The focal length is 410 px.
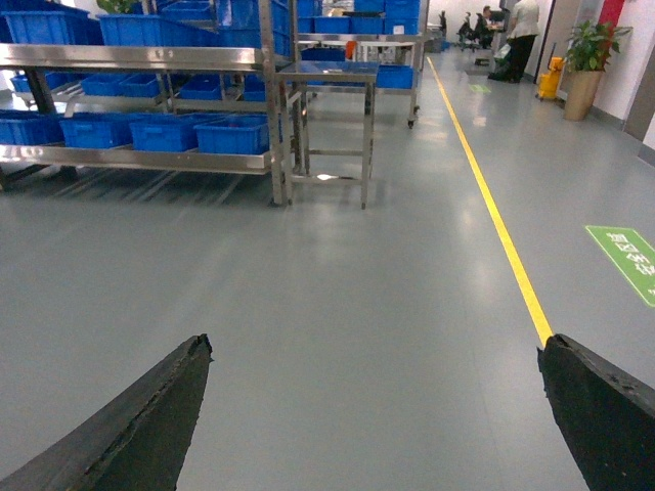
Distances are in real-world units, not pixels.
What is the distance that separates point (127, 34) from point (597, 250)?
2643mm

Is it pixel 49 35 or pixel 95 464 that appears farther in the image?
pixel 49 35

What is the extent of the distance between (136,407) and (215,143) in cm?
237.4

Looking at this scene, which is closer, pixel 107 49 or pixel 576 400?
pixel 576 400

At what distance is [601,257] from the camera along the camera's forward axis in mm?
2035

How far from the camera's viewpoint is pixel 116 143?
8.082 feet

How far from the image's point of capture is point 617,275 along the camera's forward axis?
1.887 m

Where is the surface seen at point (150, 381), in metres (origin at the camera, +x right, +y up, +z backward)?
(-0.036, -0.025, -0.079)

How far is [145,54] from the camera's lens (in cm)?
203.4

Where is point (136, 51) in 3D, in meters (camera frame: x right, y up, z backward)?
(-0.985, 1.013, -2.035)

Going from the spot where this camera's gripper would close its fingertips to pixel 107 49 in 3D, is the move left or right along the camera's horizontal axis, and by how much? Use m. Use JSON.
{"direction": "left", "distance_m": 1.144}

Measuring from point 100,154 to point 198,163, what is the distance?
0.589 meters

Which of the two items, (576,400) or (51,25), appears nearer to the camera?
(576,400)

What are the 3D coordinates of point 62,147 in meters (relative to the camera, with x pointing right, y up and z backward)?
(-1.587, 0.623, -2.388)

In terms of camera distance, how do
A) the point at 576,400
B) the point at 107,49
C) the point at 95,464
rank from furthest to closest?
the point at 107,49, the point at 576,400, the point at 95,464

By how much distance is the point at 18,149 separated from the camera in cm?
240.2

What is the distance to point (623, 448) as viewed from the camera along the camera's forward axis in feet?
0.243

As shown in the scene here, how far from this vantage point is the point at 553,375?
0.094m

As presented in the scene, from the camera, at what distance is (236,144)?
2.255 m

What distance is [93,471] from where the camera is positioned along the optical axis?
0.060m

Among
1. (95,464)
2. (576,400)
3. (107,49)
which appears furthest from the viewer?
(107,49)

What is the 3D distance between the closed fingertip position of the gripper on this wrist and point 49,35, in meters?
2.732

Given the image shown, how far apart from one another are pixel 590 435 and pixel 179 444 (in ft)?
0.274

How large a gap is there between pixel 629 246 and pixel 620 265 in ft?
0.829

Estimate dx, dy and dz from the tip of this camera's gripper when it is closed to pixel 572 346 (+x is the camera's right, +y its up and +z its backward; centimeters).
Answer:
(4.4, 0.2, 1.1)

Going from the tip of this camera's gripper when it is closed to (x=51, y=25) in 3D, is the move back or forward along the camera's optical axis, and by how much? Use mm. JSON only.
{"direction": "forward", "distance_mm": 1973}

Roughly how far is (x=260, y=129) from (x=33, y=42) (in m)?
1.230
